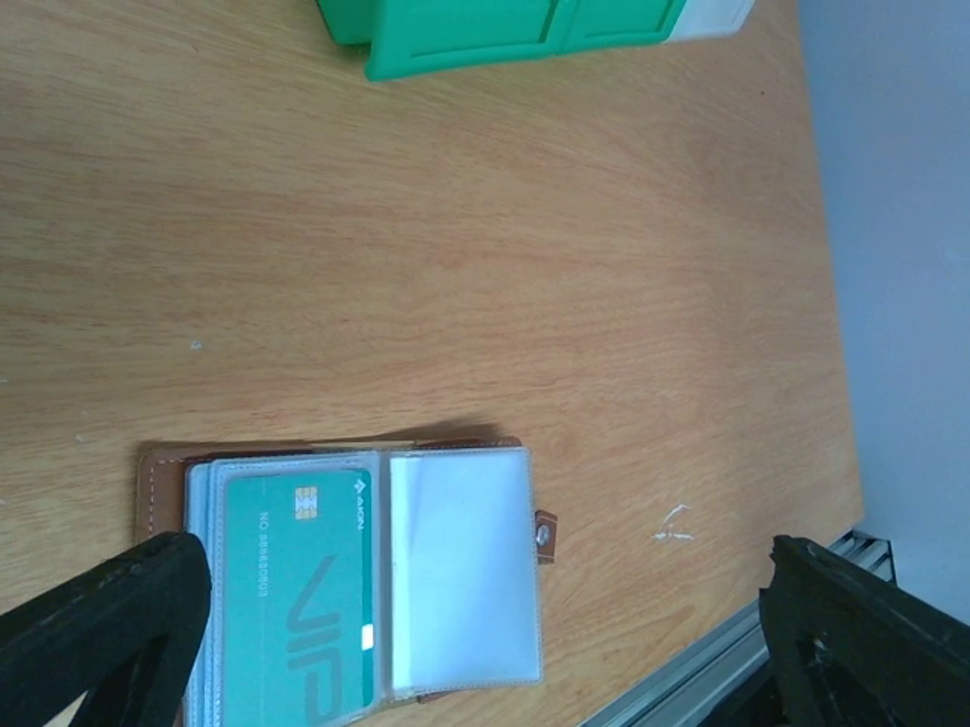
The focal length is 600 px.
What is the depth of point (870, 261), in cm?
62.8
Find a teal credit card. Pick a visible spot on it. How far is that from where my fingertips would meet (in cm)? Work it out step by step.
Where the fingertips would meet: at (484, 568), depth ≈ 9.5 cm
Teal credit card: at (297, 632), depth ≈ 19.8 cm
Ahead = object depth − fingertip depth = 19.8 − 9.5 = 10.3 cm
Right of the fingertips ≈ -6.2 cm
Down from the fingertips ≈ 5.8 cm
Distance = √(ahead² + right² + down²) = √(10.3² + (-6.2)² + 5.8²) = 13.3 cm
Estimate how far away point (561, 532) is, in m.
0.307
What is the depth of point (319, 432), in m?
0.224
